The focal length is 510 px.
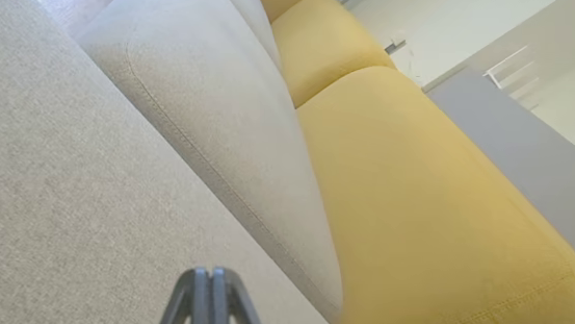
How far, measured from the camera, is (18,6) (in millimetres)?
363

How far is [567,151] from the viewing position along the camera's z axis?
1.390 metres

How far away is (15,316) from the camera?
0.184 metres

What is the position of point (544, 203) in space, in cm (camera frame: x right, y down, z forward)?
(60.3, 10.4, 130.2)

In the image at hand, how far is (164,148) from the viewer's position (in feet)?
1.474

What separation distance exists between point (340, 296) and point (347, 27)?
1.459m

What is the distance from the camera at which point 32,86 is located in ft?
0.991

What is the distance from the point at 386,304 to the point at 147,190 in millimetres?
612

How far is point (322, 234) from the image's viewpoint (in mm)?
902

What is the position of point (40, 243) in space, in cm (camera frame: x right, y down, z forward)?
(-11.4, 3.7, 22.0)

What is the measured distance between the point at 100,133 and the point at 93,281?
13.4 centimetres

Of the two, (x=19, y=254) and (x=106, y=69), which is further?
(x=106, y=69)

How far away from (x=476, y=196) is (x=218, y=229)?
0.671m

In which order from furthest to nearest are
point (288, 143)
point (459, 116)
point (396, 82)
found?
point (459, 116) > point (396, 82) > point (288, 143)

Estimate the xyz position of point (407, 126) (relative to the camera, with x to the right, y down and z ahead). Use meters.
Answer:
(0.275, -0.078, 1.279)

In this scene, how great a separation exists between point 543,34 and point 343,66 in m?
0.739

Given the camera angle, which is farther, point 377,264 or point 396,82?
point 396,82

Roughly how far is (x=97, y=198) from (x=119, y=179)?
0.126 ft

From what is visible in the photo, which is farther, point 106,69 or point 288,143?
point 288,143

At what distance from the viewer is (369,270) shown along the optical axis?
0.944 metres

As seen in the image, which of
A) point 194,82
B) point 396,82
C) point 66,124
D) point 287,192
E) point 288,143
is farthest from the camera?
point 396,82

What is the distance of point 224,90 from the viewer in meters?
0.808

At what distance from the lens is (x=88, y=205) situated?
27.2 centimetres
